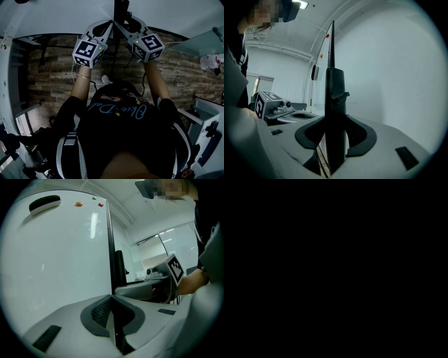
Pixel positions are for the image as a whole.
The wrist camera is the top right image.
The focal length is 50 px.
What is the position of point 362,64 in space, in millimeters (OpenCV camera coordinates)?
(350, -318, 639)

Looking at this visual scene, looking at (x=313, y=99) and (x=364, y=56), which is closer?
(x=364, y=56)

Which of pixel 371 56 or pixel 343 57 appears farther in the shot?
pixel 343 57

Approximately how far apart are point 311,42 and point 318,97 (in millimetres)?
2427

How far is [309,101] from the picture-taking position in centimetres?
171.5

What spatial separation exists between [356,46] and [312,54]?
2.061 metres

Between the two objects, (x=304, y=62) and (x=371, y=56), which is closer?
(x=371, y=56)

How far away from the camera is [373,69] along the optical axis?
1.709 feet

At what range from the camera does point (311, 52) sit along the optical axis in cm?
171.3

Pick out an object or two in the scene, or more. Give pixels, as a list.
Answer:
- small knob (341,95)

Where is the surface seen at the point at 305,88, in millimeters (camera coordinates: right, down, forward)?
(-1104, 13, 1731)

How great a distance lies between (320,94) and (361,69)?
0.656 m

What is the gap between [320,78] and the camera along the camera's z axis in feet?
2.517

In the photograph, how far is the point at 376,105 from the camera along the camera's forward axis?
44.7 centimetres

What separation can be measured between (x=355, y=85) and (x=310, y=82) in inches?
67.83

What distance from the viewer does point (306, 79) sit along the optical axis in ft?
5.875

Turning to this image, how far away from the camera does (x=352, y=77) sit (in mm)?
733

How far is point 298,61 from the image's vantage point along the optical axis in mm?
1679
